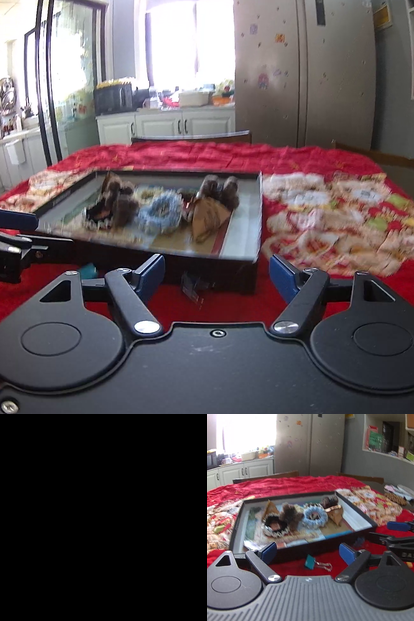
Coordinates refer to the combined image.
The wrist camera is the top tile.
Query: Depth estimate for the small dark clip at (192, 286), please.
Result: I'd say 19.8 centimetres.
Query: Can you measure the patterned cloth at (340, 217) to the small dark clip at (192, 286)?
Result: Looks like 23.5 centimetres.
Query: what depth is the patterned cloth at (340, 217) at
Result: Its depth is about 30.2 centimetres.
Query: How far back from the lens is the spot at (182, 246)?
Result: 26.5 centimetres.
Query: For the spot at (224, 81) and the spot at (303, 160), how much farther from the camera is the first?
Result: by 125.8 centimetres
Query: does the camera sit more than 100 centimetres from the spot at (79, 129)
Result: yes
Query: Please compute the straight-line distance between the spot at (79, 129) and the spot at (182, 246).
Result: Just about 219.7 centimetres.
